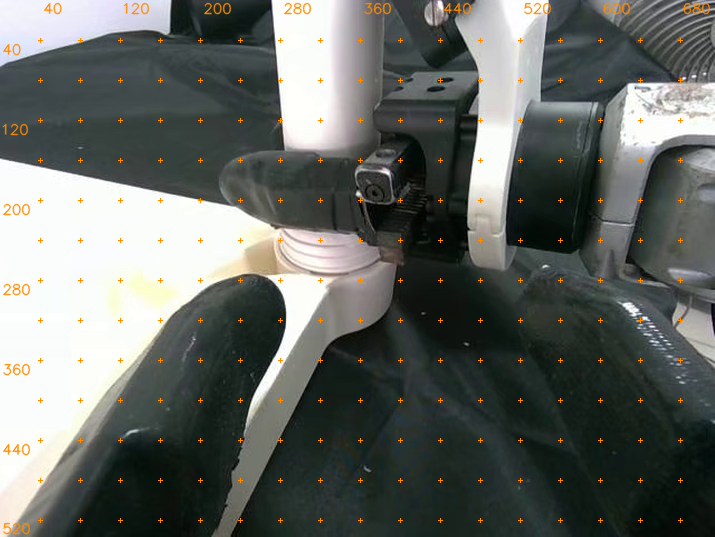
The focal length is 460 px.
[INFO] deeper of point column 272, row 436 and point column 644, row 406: Point column 272, row 436.
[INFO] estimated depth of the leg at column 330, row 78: 14.1 cm.
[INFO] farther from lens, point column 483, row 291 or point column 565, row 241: Point column 483, row 291.
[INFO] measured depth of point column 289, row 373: 15.7 cm.
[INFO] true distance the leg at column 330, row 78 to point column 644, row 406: 12.2 cm.
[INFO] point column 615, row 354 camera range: 6.8 cm.
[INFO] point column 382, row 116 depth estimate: 13.8 cm.
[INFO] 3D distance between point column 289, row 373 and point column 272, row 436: 2.3 cm.
